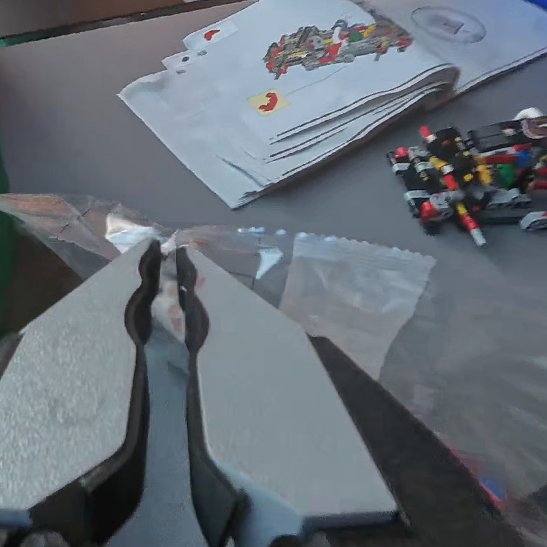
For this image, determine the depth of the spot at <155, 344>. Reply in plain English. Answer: Its depth is about 32.5 centimetres.
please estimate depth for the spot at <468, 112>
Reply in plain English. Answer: 54.4 centimetres or so.
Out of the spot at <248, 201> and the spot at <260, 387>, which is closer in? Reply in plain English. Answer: Closer: the spot at <260, 387>
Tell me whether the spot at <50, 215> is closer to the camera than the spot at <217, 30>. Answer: yes
